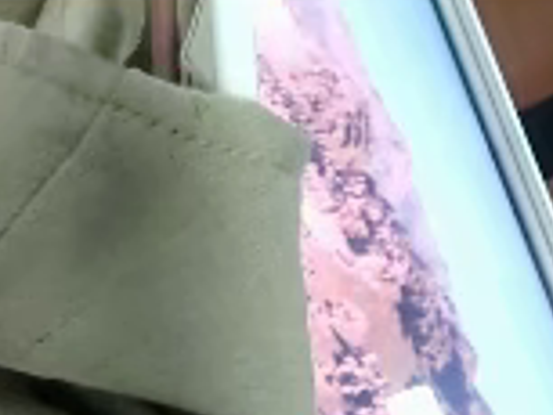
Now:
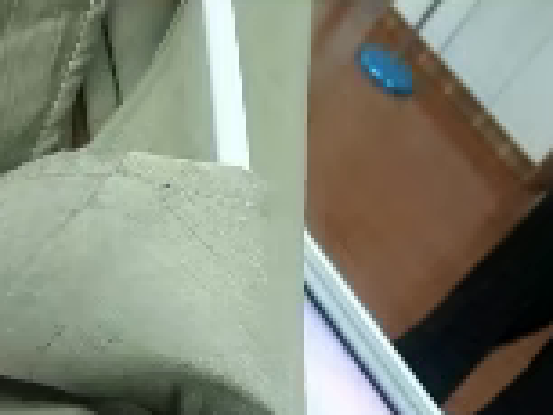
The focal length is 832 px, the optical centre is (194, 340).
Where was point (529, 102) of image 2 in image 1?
out of view
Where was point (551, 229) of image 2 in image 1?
out of view
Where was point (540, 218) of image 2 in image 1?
out of view
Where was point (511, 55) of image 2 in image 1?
out of view
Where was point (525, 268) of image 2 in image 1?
out of view
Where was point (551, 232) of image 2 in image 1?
out of view
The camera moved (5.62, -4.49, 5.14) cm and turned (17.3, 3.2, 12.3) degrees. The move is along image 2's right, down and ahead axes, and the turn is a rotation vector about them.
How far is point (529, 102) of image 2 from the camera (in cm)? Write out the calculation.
Same point in image 1: out of view, so can't triangulate
Estimated depth ~ 399.5 cm
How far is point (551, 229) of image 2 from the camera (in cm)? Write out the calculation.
Same point in image 1: out of view, so can't triangulate
Estimated depth ~ 164.1 cm
